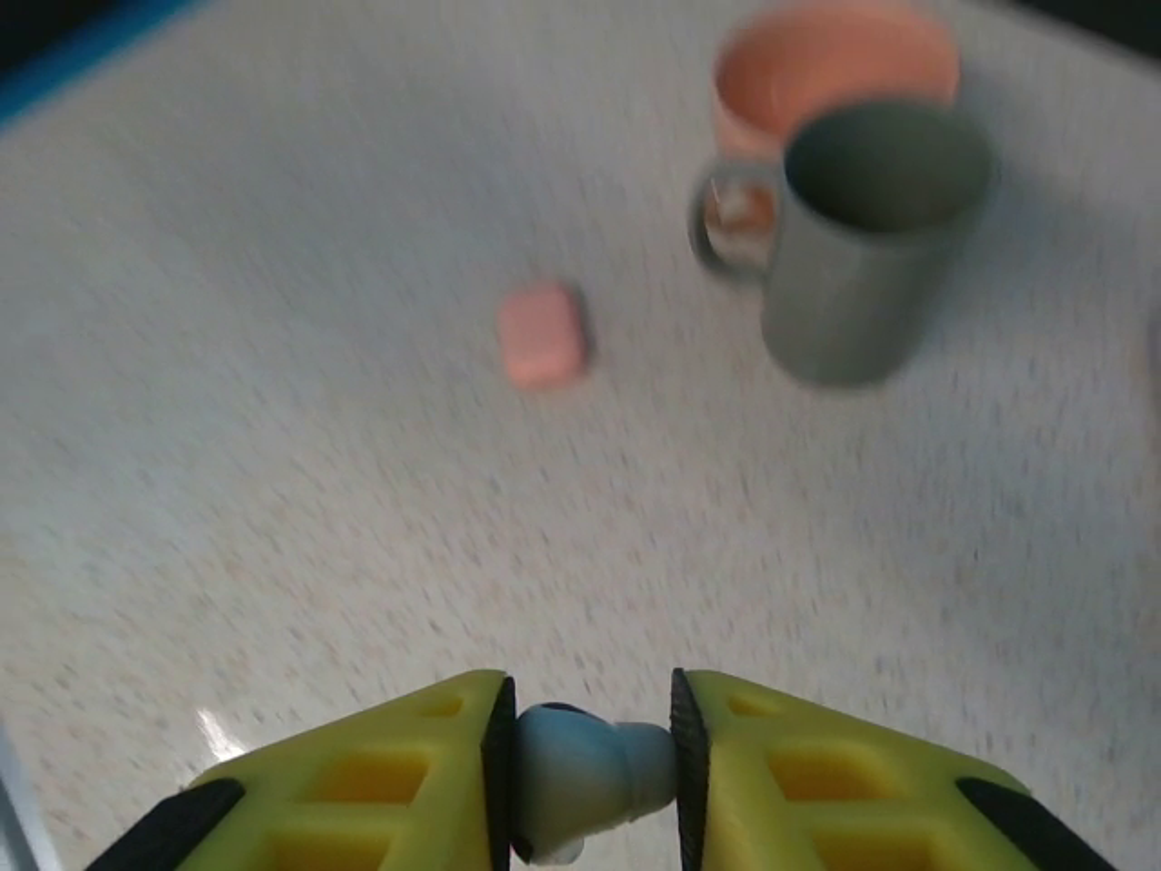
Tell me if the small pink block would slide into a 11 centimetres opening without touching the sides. Yes.
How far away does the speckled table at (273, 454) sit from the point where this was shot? Around 38.9 centimetres.
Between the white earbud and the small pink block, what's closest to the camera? The white earbud.
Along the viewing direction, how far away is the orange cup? Around 37.9 centimetres.
